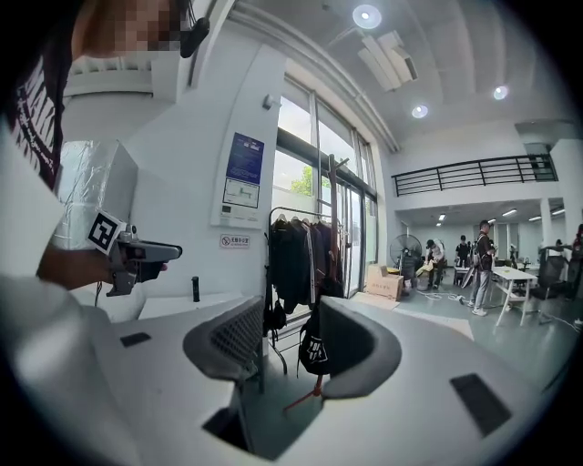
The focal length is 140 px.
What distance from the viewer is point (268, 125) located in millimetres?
1236

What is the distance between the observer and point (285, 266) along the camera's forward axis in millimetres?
1128

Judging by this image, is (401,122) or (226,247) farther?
(401,122)

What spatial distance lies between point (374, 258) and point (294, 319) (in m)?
2.96

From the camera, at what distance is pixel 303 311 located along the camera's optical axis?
6.493 feet

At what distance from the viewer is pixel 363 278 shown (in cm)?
296.5

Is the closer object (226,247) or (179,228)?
(179,228)

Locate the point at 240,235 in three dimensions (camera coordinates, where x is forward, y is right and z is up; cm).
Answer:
(109.0, -41.4, -3.2)

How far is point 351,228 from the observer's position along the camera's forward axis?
2.66 meters

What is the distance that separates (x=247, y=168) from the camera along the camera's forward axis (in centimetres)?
110.5

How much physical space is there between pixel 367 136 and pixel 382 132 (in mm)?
598

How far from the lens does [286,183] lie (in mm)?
1815

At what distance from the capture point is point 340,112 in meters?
2.82

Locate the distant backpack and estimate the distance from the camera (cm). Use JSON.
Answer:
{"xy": [311, 350], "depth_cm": 51.3}

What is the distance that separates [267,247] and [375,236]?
359.1 centimetres

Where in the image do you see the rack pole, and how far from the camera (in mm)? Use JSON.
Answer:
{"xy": [332, 227], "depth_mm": 686}

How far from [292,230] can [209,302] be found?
2.746ft

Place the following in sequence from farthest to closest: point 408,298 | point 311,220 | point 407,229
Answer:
1. point 407,229
2. point 408,298
3. point 311,220

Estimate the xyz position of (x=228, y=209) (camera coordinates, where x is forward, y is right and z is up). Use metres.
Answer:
(1.011, -0.493, 0.169)
